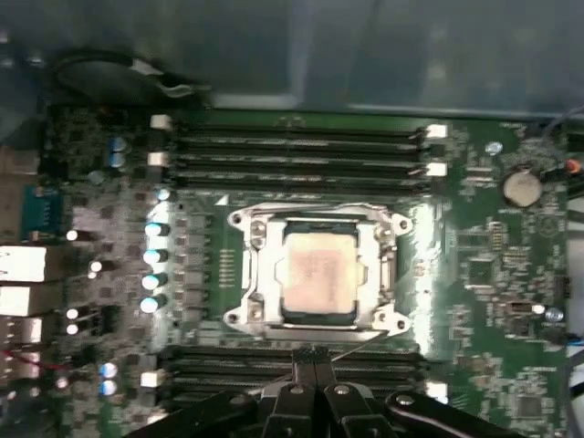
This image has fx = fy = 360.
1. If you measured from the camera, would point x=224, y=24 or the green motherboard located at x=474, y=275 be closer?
Point x=224, y=24
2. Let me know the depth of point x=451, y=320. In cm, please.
20.3cm
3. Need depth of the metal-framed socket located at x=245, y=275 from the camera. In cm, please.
20.0cm
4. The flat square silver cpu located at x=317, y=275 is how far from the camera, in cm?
19.6cm
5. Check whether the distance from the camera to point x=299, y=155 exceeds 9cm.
Yes
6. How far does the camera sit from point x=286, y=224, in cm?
20.0cm
